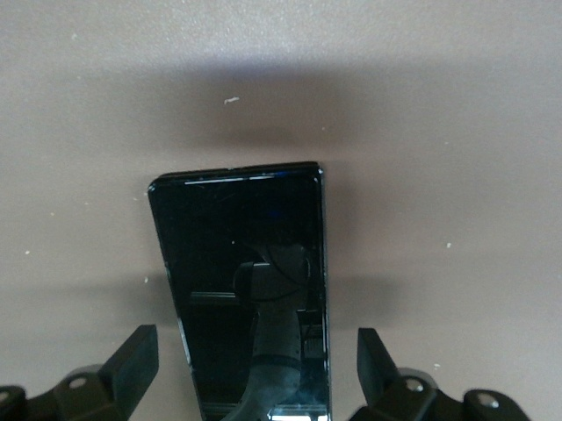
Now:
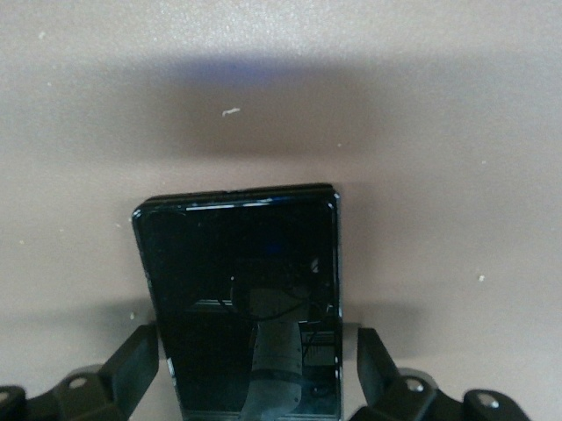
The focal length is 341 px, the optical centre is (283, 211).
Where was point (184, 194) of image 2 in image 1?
[192, 171]
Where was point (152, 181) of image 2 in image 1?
[164, 160]
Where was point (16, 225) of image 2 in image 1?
[48, 199]
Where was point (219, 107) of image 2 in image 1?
[222, 96]
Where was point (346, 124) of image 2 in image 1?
[328, 111]
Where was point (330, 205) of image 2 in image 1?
[315, 179]
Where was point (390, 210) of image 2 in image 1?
[367, 184]
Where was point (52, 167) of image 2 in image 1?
[80, 148]
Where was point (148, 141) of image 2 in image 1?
[161, 126]
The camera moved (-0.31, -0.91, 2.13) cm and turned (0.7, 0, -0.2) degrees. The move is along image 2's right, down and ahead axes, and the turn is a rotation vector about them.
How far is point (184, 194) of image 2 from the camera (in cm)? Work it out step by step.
Match in image 1: (192, 171)
Lens distortion: small
Without the rotation = (192, 171) rotated by (-0.7, 0, 0.2) degrees = (192, 175)
Disparity in y = 175 − 194 = -19 px
Pixels from centre = 175 − 211 = -36 px
Depth = (focal length × move down − pixels from centre × move ahead) ÷ disparity = (341 × (-0.91) − (-36) × 2.13) ÷ (-19) = (-310.31 − (-76.68)) ÷ (-19) = -233.63 ÷ (-19) = 12.3 cm
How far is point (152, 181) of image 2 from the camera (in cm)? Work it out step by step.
Match in image 1: (164, 160)
Lens distortion: small
Without the rotation = (164, 160) rotated by (-0.7, 0, 0.2) degrees = (164, 164)
Disparity in y = 164 − 181 = -17 px
Pixels from centre = 164 − 211 = -47 px
Depth = (focal length × move down − pixels from centre × move ahead) ÷ disparity = (341 × (-0.91) − (-47) × 2.13) ÷ (-17) = (-310.31 − (-100.11)) ÷ (-17) = -210.2 ÷ (-17) = 12.4 cm
